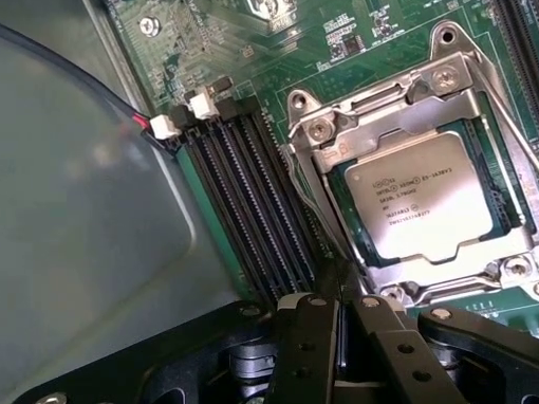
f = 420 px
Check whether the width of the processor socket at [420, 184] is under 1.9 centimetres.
nope
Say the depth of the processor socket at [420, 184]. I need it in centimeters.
~14.5 centimetres
